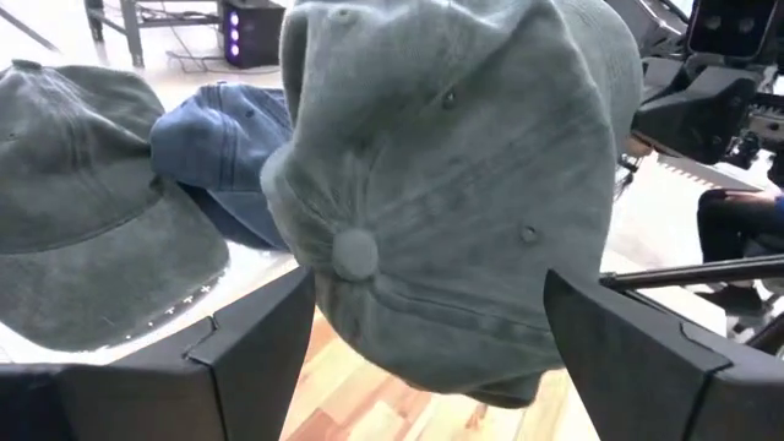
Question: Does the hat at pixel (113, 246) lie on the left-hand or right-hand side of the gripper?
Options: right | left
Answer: left

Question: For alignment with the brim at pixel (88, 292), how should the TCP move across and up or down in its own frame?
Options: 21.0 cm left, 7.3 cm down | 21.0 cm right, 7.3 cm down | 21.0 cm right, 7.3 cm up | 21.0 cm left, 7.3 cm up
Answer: 21.0 cm left, 7.3 cm down

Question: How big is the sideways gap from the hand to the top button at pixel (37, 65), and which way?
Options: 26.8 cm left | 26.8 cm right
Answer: 26.8 cm left

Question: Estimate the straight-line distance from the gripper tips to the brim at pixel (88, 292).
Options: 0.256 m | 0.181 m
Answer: 0.256 m

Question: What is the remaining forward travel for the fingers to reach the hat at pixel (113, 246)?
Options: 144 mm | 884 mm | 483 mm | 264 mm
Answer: 144 mm

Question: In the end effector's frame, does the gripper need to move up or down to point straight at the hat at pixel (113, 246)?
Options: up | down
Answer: down

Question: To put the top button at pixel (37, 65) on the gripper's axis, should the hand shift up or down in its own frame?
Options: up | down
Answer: up

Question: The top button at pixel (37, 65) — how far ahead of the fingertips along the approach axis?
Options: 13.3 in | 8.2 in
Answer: 8.2 in

